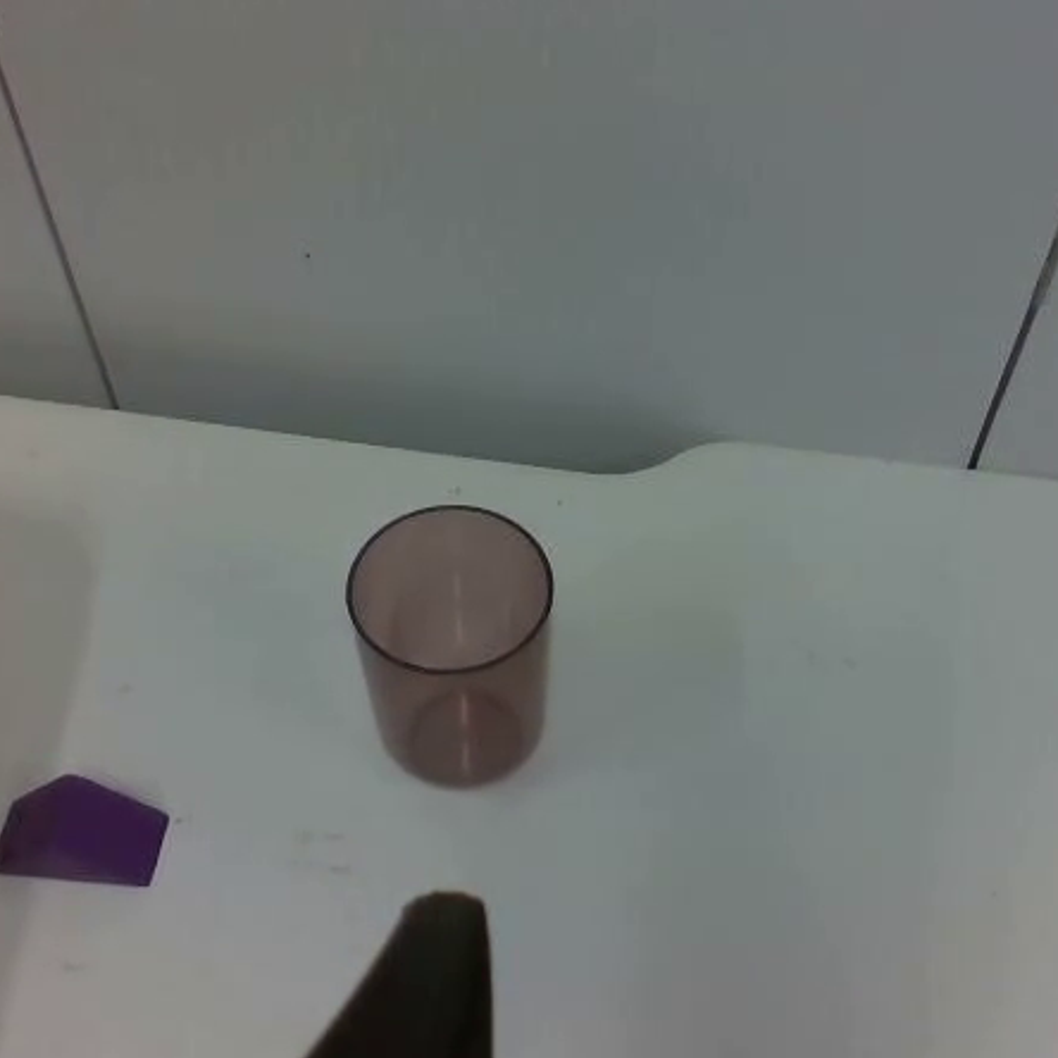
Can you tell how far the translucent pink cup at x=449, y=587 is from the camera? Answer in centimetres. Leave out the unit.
52.7
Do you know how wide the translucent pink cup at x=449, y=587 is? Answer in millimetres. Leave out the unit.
62
